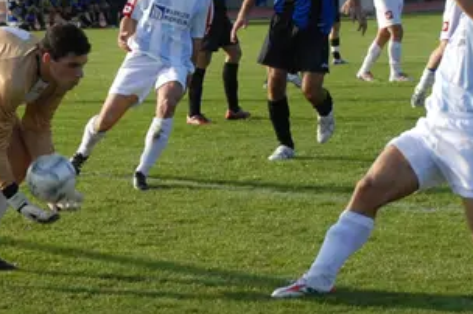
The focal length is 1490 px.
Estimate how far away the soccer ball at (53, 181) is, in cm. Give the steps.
Opposite edges: (25, 179), (76, 178)
True size ≈ 23.8 cm
Apparent size = √((76 − 25)² + (179 − 178)²) = 51 px
Depth = focal length × true size ÷ apparent size = 1490 × 23.8 ÷ 51 = 695.3 cm
